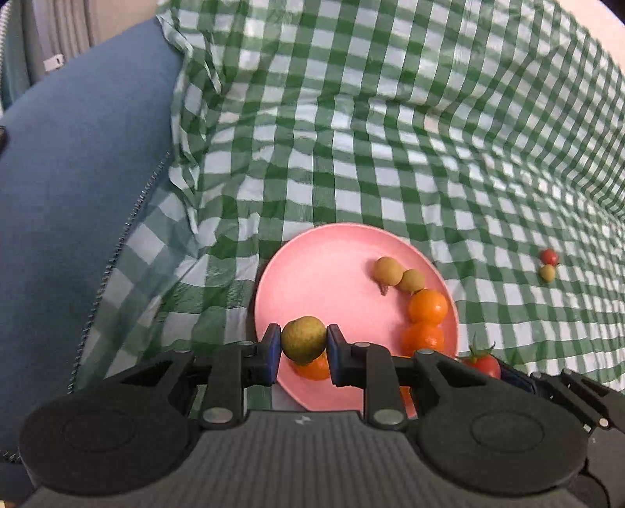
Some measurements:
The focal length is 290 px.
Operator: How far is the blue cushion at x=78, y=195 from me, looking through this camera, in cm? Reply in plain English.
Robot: Relative to the camera, the blue cushion at x=78, y=195 sits at a depth of 16.6 cm.
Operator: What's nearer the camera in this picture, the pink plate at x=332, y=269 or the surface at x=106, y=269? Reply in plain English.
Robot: Checking the pink plate at x=332, y=269 against the surface at x=106, y=269, the one with less depth is the surface at x=106, y=269.
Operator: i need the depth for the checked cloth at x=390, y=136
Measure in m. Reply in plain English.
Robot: Measured from the camera, the checked cloth at x=390, y=136 is 0.445 m away.
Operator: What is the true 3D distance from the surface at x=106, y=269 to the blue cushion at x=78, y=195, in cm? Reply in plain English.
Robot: The distance separating the surface at x=106, y=269 and the blue cushion at x=78, y=195 is roughly 7.5 cm.
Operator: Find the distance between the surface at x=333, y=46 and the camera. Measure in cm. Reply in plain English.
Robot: The surface at x=333, y=46 lies at roughly 38.2 cm from the camera.
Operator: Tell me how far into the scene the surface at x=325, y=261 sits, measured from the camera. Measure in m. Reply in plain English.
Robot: In camera coordinates, the surface at x=325, y=261 has a depth of 0.291 m.
